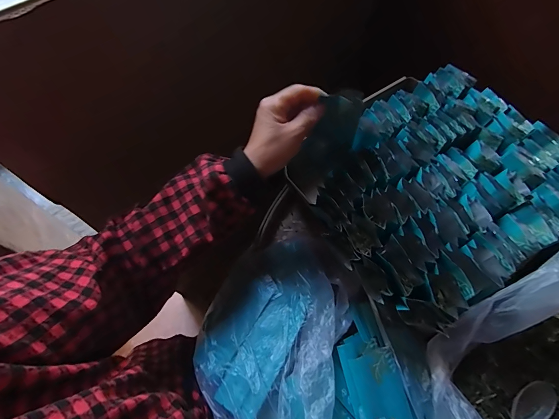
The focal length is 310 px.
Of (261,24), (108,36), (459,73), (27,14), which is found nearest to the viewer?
(27,14)

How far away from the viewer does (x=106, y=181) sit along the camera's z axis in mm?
611

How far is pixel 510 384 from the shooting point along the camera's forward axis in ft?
1.119

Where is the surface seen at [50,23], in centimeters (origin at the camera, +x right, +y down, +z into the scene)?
(-23.8, -19.3, 32.1)

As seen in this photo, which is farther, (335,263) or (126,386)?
(335,263)

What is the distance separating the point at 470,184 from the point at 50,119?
0.593 meters

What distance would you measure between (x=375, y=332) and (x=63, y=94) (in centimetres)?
54.3

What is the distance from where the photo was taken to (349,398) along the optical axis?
37.2 cm

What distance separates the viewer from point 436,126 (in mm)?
432

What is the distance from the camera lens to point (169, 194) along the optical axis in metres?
0.363

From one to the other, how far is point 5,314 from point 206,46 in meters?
0.458

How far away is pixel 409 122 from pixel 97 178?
55.9cm

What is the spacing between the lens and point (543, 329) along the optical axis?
0.331 metres

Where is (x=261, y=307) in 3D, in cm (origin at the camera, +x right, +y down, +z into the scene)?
(-2.3, 12.9, 40.8)

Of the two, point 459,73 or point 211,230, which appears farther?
point 459,73

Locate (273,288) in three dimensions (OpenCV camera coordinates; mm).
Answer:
(-7, 106, 416)

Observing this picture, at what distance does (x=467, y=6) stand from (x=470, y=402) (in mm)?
679

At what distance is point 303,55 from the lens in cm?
63.7

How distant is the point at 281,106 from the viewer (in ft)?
1.144

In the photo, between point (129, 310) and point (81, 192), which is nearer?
point (129, 310)

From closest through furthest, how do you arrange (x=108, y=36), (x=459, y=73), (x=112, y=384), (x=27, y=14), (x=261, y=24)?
(x=112, y=384), (x=27, y=14), (x=108, y=36), (x=459, y=73), (x=261, y=24)

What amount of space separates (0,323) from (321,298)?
1.052 feet

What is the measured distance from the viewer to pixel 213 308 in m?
0.444
